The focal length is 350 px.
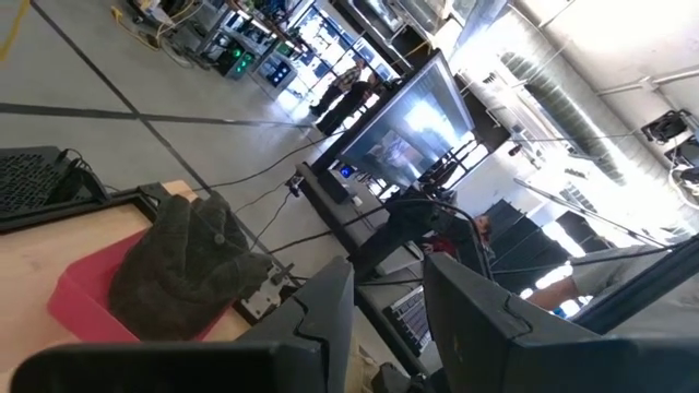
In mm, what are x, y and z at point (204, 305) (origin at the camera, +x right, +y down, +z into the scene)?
(-216, 153, 515)

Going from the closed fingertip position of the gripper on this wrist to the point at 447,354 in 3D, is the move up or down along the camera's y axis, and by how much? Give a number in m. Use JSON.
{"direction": "down", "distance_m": 0.019}

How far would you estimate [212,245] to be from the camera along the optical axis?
560mm

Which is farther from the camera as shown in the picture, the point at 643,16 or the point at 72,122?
the point at 643,16

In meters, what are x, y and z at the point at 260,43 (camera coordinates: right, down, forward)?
(-1.268, -2.175, 4.868)

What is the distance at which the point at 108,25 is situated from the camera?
3.254 m

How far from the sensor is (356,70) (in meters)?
5.116

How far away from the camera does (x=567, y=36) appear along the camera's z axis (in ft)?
11.849

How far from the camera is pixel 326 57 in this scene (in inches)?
203.51

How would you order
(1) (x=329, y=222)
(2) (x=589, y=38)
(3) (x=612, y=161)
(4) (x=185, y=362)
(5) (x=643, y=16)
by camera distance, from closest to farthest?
(4) (x=185, y=362) → (1) (x=329, y=222) → (5) (x=643, y=16) → (2) (x=589, y=38) → (3) (x=612, y=161)

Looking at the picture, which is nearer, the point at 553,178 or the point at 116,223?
the point at 116,223

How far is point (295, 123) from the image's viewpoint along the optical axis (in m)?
5.225

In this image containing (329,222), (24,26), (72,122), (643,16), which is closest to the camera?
(329,222)

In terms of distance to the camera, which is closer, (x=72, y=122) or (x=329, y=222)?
(x=329, y=222)

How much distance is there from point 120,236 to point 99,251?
13.5 centimetres

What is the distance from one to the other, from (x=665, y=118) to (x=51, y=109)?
4.750 metres

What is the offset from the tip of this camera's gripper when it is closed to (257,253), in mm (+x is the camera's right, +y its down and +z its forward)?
(-167, 69, 474)

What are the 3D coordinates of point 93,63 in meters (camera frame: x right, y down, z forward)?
(-1.926, -1.017, 2.604)

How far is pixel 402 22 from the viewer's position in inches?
202.17

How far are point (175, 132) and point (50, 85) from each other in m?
0.806

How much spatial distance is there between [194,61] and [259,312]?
14.633 ft

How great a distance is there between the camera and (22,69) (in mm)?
2043

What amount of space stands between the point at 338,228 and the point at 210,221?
0.549 meters

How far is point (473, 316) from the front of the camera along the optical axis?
0.234 feet

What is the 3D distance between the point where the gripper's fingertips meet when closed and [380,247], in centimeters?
53.0

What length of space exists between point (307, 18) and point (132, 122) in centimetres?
351.4

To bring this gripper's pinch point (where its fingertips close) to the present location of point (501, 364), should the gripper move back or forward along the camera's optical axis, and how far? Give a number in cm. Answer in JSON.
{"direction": "back", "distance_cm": 4.8}
